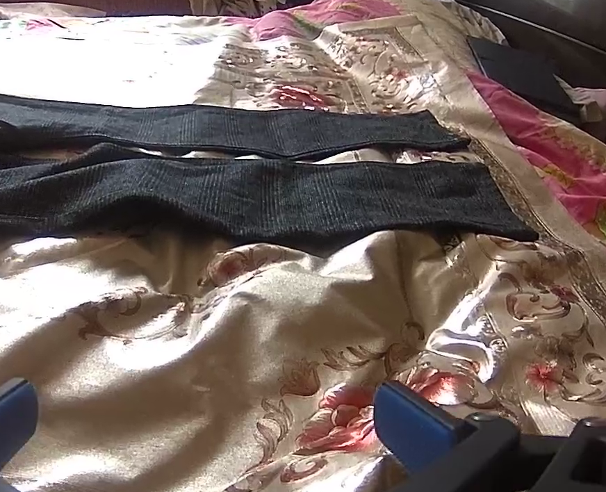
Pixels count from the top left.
The depth of the point at (395, 294) is 0.375 meters.
The estimated distance from the point at (447, 168) to the point at (451, 5) is 0.701 meters.
Straight-line distance, the point at (78, 19) to the point at (274, 478): 1.236 meters.
Compared with the point at (531, 461), the point at (451, 5) is farther from the lens by 0.937 meters.
